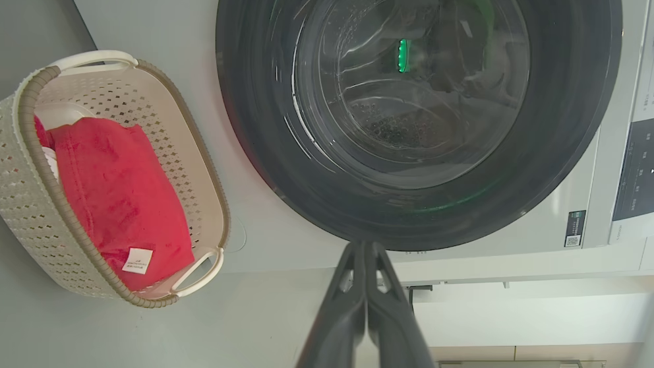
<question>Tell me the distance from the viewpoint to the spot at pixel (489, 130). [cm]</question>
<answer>42.0 centimeters</answer>
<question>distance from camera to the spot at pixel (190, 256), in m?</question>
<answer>0.440 meters</answer>
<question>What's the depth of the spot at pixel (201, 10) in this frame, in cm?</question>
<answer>45.0 centimeters</answer>
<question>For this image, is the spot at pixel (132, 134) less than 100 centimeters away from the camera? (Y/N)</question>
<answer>Y</answer>
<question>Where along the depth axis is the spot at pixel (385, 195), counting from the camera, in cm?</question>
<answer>48.9 centimeters</answer>
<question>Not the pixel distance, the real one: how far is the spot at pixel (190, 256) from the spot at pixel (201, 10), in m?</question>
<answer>0.322 meters</answer>
